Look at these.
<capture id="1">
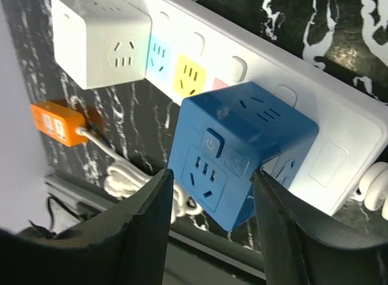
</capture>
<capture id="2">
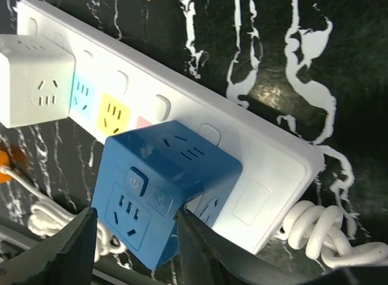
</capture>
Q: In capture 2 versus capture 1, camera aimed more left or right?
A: Right
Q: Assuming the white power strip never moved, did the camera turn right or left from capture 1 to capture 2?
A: Right
